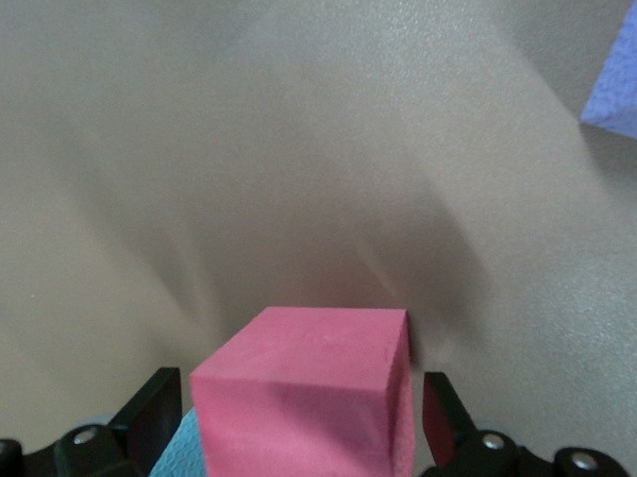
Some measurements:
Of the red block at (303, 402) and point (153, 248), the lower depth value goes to the red block at (303, 402).
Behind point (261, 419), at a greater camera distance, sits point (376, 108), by 2.8 cm.
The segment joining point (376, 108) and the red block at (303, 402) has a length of 10.1 cm.
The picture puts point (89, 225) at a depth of 19.7 cm.
